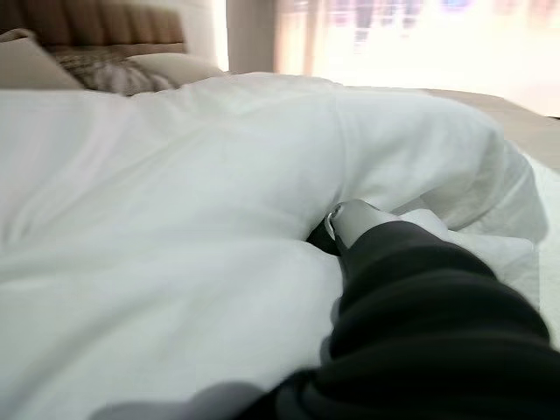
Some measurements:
Quick one: depth of the spot at (373,179)? Measure in centimetres. Roughly is fine. Reply in plain English.
The camera depth at the spot at (373,179) is 11cm.
How far away from the viewer does the spot at (319,72) sit? Measure in centimetres. Roughly is fine. Reply in plain English.
The distance from the camera to the spot at (319,72) is 294cm.
How far is the spot at (383,168) from where the picture was taken? Measure in centimetres. Roughly is fine. Reply in plain English.
The range from the camera to the spot at (383,168) is 11cm.
How far from the camera would you say the spot at (179,80) is? Measure in centimetres. Roughly is fine. Reply in plain English.
The z-distance from the camera to the spot at (179,80) is 130cm.
Straight-line distance, the spot at (179,80) to the spot at (373,179)? Measure in centimetres. Roughly is fine. Reply in plain English.
The distance from the spot at (179,80) to the spot at (373,179) is 143cm.
